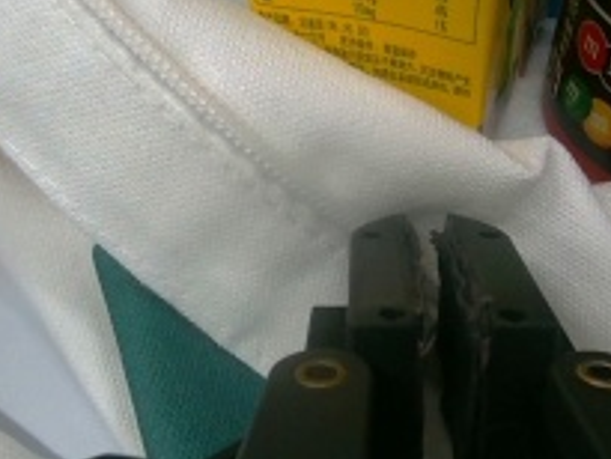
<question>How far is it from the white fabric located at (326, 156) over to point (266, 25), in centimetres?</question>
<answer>2.3 centimetres</answer>
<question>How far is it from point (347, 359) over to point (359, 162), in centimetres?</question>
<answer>3.8 centimetres</answer>
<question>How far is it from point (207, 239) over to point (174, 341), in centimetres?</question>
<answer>1.7 centimetres</answer>
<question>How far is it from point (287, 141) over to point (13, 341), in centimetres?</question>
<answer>7.0 centimetres</answer>
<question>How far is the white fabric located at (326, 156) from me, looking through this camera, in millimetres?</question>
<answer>99 millimetres</answer>
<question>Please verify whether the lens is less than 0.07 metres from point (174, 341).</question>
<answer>No</answer>
